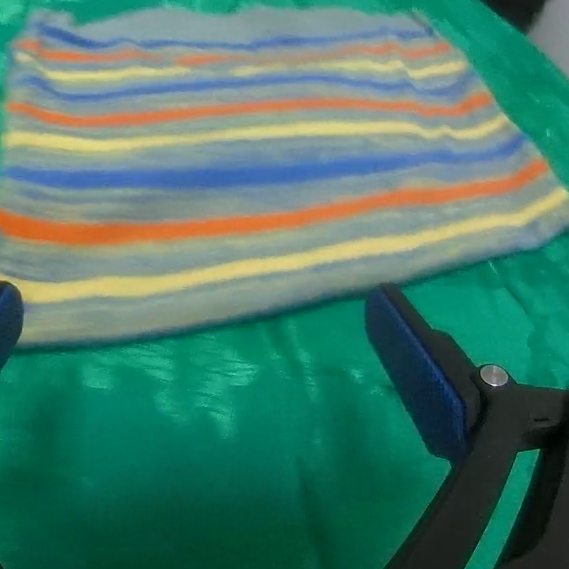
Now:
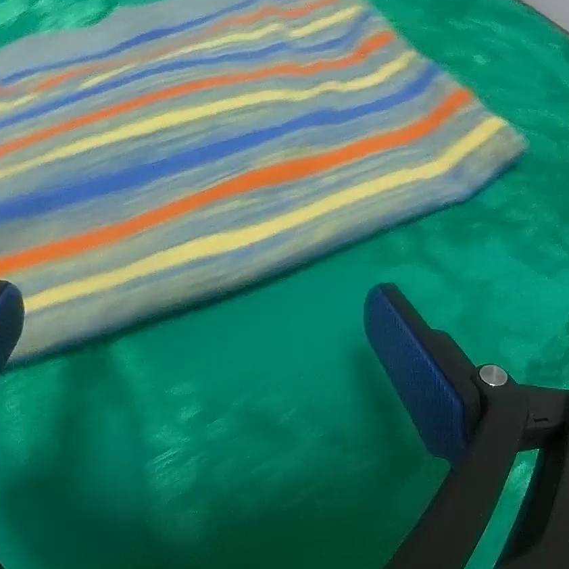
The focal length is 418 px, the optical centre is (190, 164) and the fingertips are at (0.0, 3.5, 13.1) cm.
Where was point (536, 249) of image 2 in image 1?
out of view
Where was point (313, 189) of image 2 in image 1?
[440, 216]
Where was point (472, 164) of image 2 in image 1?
[544, 222]
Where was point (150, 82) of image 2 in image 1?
[306, 89]
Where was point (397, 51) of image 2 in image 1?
[494, 112]
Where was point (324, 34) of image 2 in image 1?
[434, 81]
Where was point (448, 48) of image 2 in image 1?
[526, 118]
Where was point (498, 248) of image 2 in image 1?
[554, 292]
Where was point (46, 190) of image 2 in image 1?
[221, 167]
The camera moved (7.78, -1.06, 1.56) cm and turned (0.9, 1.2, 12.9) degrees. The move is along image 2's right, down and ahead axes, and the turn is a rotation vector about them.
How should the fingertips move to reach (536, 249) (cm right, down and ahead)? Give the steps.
In image 1: out of view, so can't triangulate
Depth ~ 14.7 cm
Right of the camera ~ 16.8 cm
Down from the camera ~ 4.1 cm
From the fingertips = (right, down, depth) - fingertips = (16.8, 4.1, 14.7) - (0.0, 3.5, 13.1) = (16.8, 0.6, 1.6) cm
Is that point where the fingertips would close? no
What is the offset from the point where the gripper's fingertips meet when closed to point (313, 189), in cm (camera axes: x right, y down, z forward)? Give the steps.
In image 1: (440, 216)
Lens distortion: too large to triangulate
Depth ~ 18.1 cm
Right of the camera ~ 5.5 cm
Down from the camera ~ 1.1 cm
From the fingertips = (right, down, depth) - fingertips = (5.5, 1.1, 18.1) - (0.0, 3.5, 13.1) = (5.5, -2.4, 5.0) cm
Is that point where the fingertips would close? no
